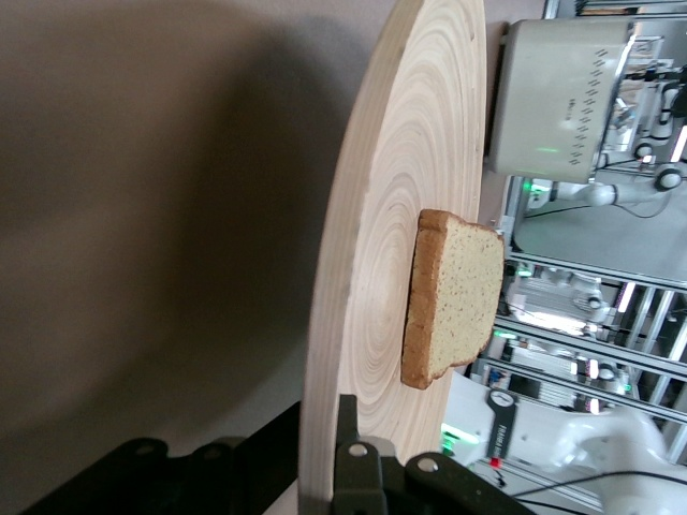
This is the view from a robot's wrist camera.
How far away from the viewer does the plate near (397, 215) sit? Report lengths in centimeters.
Roughly 21.0 cm from the viewpoint.
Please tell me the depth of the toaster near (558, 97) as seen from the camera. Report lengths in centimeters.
Maybe 62.7 cm.
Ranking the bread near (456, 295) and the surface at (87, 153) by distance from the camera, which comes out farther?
the bread near (456, 295)
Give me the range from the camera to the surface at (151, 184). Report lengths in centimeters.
The depth is 14.0 cm.
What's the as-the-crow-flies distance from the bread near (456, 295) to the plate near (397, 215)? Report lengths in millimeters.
About 83 mm apart.
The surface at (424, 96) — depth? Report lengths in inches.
7.6 in, roughly.
